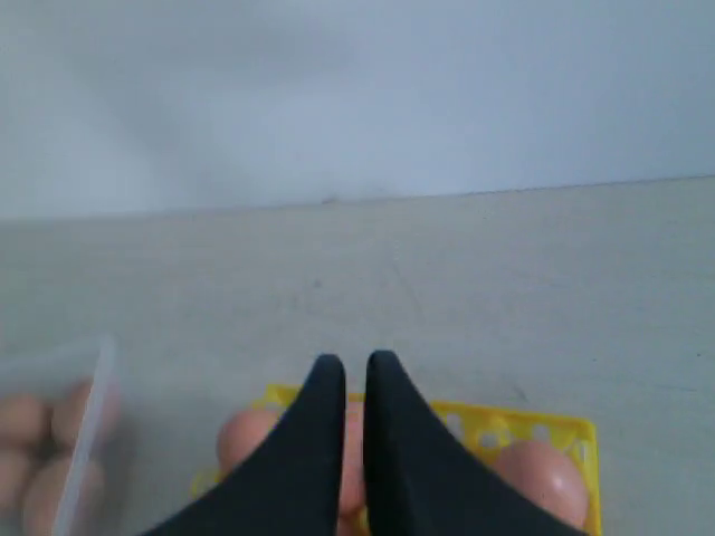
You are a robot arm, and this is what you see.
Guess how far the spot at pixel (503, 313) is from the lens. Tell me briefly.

Roughly 40.3 centimetres from the viewpoint.

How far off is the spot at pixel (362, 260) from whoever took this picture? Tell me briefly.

48.7 centimetres.

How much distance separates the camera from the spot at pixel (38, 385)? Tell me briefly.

That's 40.2 centimetres.

